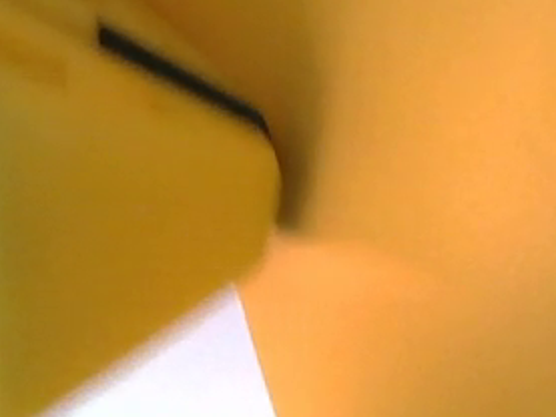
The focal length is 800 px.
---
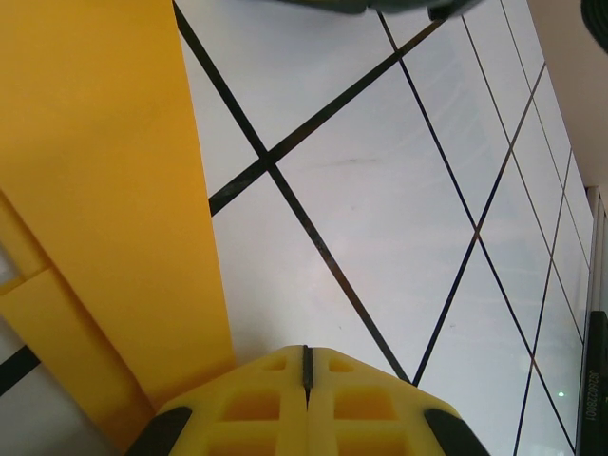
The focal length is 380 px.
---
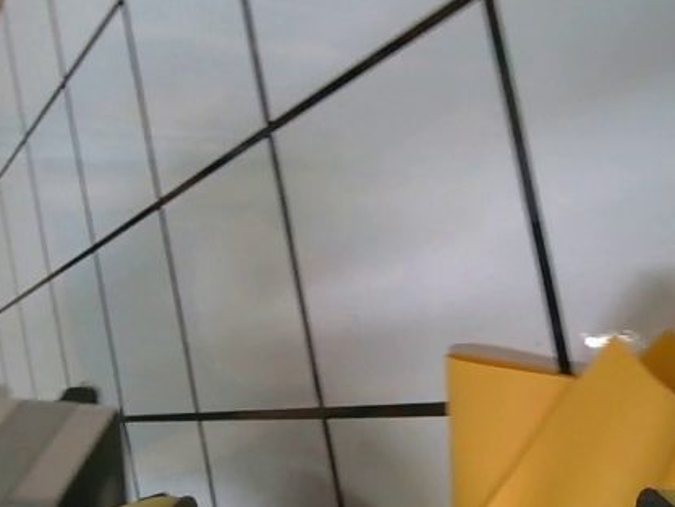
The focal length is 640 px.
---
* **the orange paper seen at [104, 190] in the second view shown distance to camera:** 69 mm
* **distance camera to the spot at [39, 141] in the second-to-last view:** 64 mm
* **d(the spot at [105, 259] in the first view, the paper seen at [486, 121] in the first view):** 35 mm
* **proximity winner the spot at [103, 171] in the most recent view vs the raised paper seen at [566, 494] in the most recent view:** the raised paper seen at [566, 494] in the most recent view
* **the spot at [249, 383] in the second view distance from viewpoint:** 72 mm
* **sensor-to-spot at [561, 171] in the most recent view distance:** 138 mm
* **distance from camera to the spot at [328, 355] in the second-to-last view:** 84 mm
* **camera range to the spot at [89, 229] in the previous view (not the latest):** 67 mm
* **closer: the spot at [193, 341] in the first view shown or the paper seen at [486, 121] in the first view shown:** the paper seen at [486, 121] in the first view shown
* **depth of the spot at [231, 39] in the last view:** 244 mm
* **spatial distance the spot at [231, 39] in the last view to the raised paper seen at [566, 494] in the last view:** 194 mm
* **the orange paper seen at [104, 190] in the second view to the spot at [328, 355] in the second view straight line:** 57 mm
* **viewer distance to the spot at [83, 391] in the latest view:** 169 mm
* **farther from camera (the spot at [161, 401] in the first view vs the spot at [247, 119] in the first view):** the spot at [161, 401] in the first view
